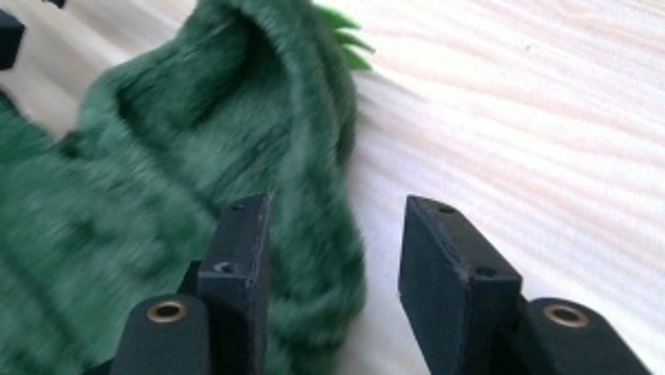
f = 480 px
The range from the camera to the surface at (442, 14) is 23.1 centimeters.
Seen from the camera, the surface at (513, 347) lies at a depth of 6.9 centimeters.
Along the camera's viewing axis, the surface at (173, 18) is 24.1 centimeters out.
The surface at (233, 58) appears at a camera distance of 17.4 centimeters.
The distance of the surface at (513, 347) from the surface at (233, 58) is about 14.1 centimeters.
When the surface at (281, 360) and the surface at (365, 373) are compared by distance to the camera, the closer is the surface at (281, 360).
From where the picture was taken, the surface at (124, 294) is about 12.0 centimeters away.
